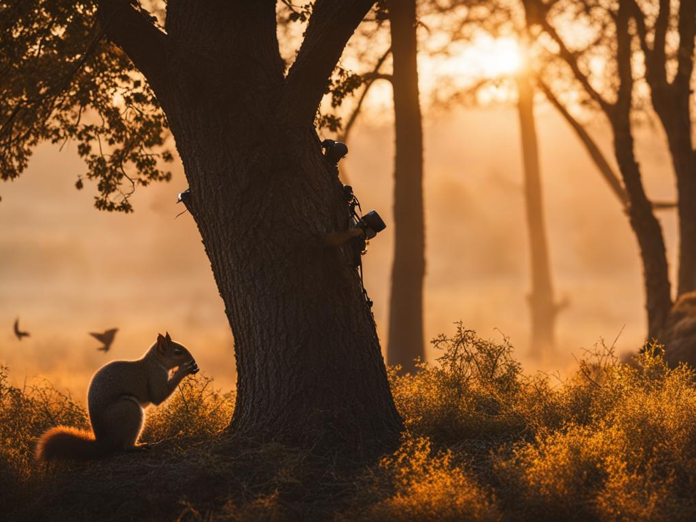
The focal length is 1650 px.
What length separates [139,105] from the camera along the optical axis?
2230 centimetres

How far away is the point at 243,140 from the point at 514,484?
15.3 ft

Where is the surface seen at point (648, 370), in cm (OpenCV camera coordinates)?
(433, 158, 2392)

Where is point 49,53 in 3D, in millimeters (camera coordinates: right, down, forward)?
(-4078, -2835, 22531)

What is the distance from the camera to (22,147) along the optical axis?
23.4 meters

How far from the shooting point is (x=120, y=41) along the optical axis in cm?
1648

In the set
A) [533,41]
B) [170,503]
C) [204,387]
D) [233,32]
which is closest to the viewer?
[170,503]

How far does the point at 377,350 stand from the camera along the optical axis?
16866 mm

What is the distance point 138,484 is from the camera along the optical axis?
14597 millimetres

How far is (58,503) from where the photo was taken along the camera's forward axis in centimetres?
1456

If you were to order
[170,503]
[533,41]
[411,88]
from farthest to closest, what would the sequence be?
1. [533,41]
2. [411,88]
3. [170,503]

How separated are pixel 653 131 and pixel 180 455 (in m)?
33.0

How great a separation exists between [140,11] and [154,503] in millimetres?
6230

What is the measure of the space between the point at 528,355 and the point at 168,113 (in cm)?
3746

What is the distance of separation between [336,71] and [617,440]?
30.8 feet

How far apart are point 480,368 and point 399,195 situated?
506 inches

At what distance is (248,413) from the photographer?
16627mm

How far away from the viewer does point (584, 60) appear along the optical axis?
40473 millimetres

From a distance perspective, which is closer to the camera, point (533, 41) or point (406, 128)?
point (406, 128)

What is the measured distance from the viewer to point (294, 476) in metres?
14.6

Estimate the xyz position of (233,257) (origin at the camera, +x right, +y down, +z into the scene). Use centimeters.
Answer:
(-114, -4, 1648)

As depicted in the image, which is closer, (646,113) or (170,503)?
(170,503)
